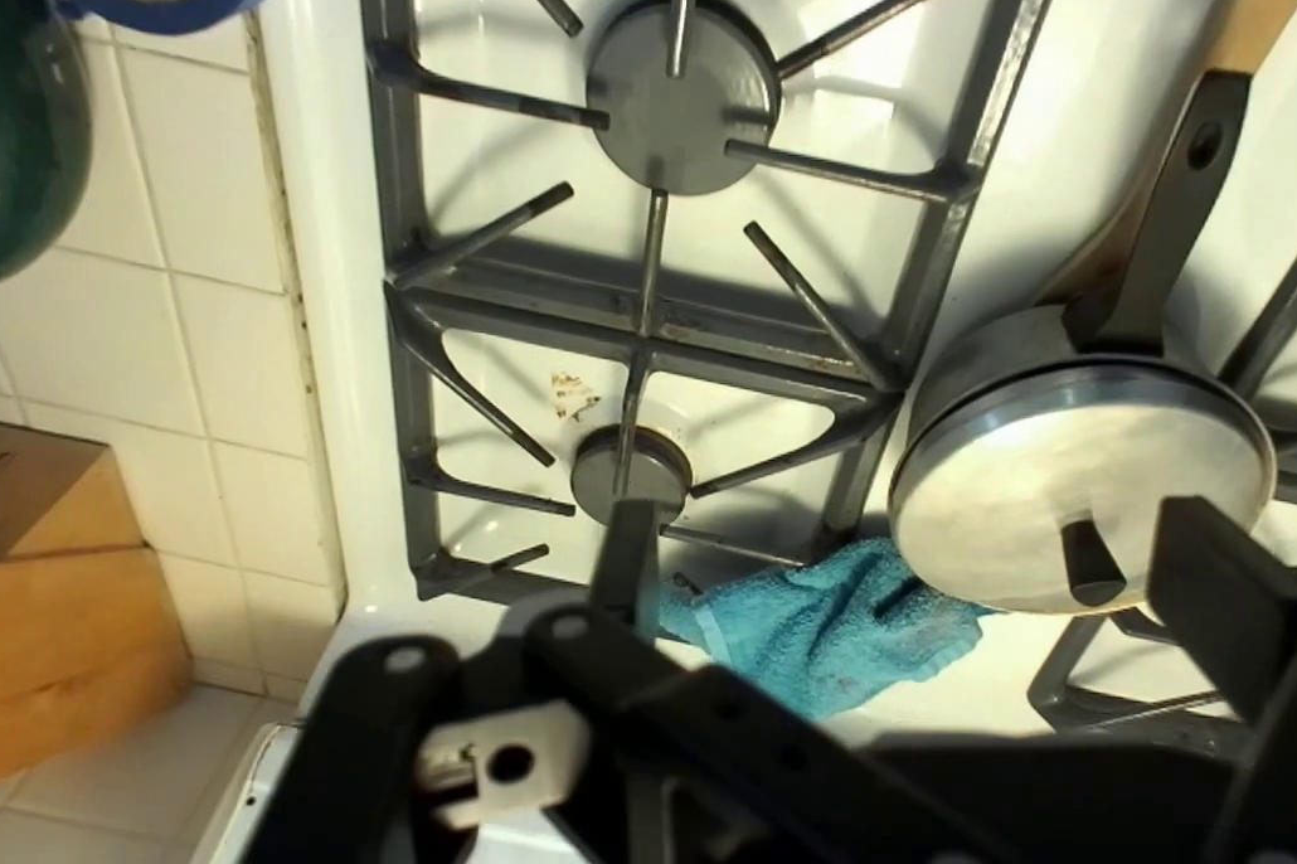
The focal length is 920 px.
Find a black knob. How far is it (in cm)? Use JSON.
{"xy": [1093, 567], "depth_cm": 36.6}
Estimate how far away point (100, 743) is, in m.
0.566
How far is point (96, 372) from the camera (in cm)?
50.2
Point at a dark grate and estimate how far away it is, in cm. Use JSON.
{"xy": [394, 170], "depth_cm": 41.4}
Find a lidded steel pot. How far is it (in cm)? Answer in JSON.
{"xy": [1033, 498], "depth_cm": 37.3}
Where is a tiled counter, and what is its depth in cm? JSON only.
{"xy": [90, 334], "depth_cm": 48.7}
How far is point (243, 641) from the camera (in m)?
0.634
